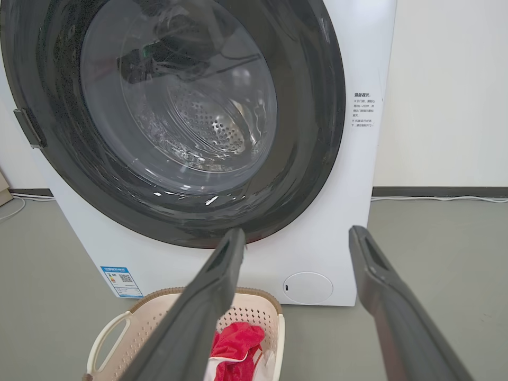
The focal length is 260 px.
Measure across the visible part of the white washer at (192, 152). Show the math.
Actual span ≈ 59.7 cm
Edges: (33, 152), (375, 152)
Apparent span = 375 - 33 = 342 px
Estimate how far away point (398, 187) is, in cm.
103.6
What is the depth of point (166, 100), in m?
0.44
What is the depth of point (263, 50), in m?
0.35
